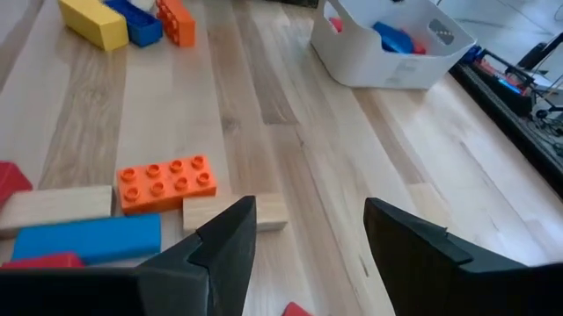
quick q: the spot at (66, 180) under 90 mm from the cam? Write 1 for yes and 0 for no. 0
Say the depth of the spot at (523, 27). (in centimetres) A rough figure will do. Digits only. 375
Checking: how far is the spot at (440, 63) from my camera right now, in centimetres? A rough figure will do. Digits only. 38
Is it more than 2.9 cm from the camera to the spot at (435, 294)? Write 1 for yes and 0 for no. 1
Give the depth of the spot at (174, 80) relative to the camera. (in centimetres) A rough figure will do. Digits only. 30
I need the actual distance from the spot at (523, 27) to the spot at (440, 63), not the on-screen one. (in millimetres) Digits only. 4767
